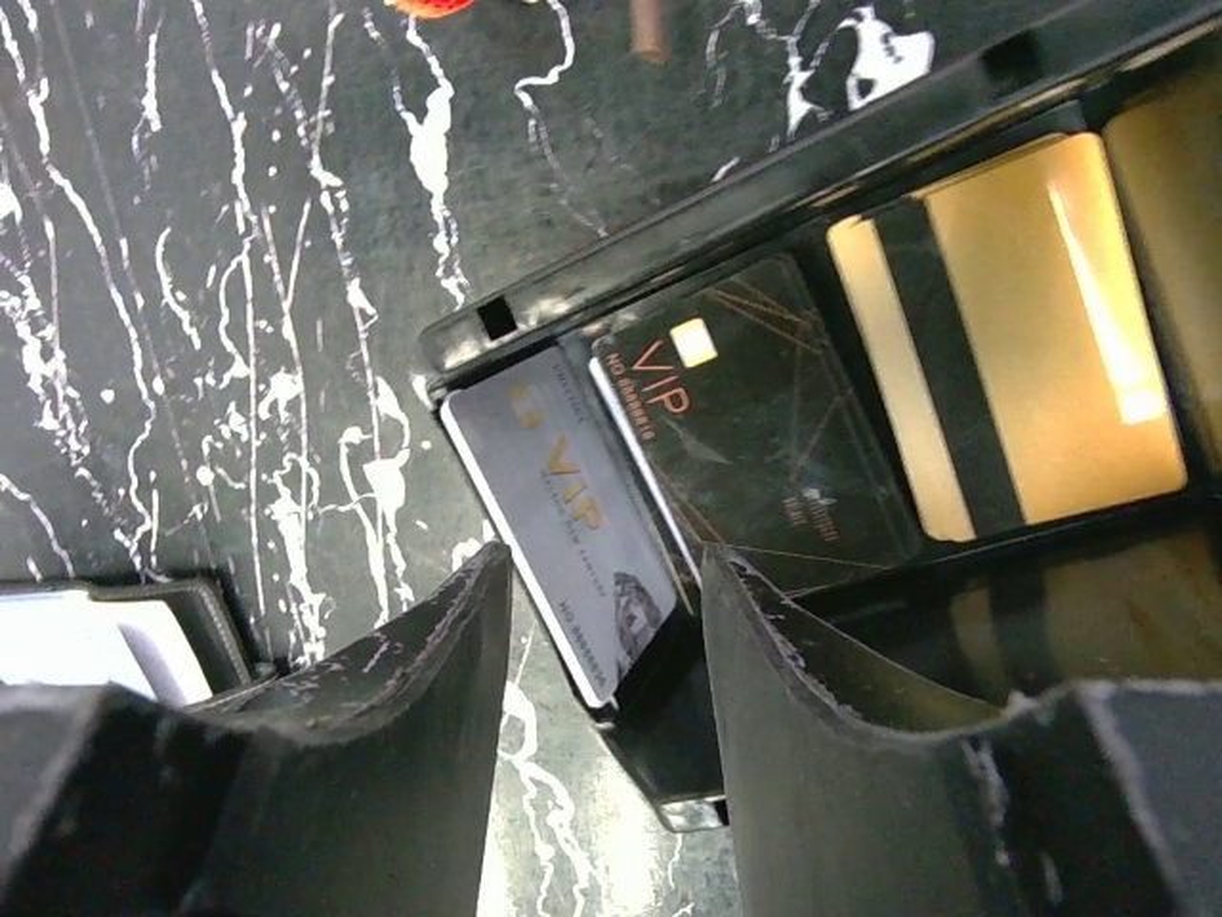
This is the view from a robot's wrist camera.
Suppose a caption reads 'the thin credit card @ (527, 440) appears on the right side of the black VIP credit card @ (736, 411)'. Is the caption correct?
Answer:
No
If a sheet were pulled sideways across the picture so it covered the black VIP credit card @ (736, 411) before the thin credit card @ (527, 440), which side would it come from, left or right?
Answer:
Right
